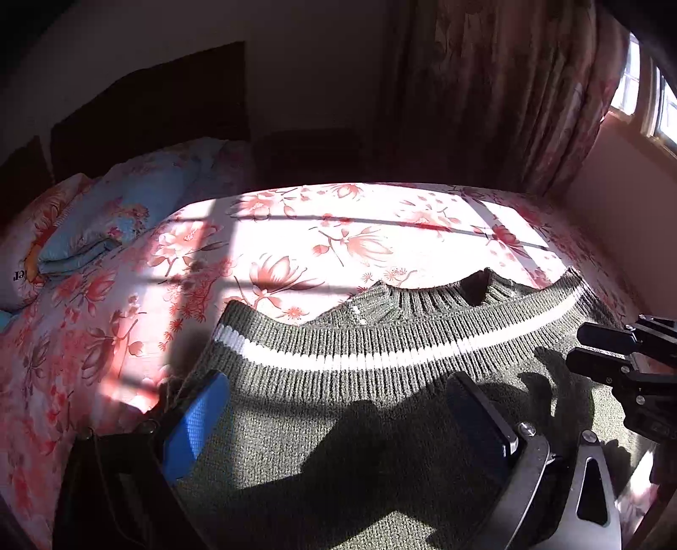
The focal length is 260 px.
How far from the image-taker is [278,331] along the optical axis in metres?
0.16

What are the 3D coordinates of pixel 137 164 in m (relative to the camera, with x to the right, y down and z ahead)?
(-0.762, -0.497, 0.684)

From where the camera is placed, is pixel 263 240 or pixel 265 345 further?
pixel 263 240

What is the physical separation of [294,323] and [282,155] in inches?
49.99

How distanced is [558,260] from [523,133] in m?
0.36

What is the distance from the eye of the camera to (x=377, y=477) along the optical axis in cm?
10.3

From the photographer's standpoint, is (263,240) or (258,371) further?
(263,240)

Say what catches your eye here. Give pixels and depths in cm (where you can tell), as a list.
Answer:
- wall (626, 203)
- folded blue quilt (105, 220)
- bed sheet (338, 236): 27.3 cm
- dark green knitted sweater (381, 423): 12.9 cm

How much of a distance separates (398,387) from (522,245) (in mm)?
290

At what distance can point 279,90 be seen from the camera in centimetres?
110.5

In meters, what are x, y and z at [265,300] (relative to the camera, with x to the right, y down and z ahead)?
(-0.060, 0.005, 0.215)

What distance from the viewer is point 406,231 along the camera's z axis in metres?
0.29

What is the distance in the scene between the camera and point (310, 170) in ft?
3.84

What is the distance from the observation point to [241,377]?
0.457 ft

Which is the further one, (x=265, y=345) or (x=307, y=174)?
(x=307, y=174)

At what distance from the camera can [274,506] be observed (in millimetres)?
91

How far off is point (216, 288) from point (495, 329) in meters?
0.24

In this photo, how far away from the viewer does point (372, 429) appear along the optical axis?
0.13 meters
